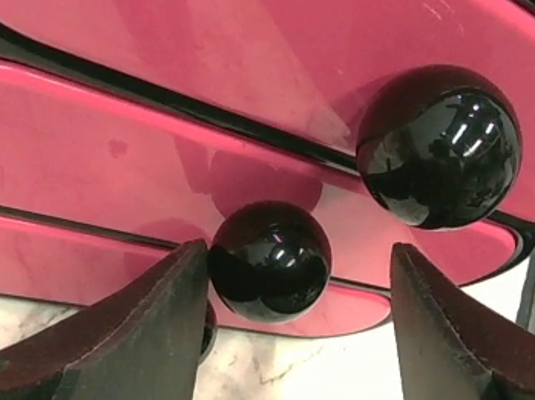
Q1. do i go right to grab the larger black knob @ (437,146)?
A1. yes

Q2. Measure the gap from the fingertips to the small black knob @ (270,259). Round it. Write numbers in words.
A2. one centimetre

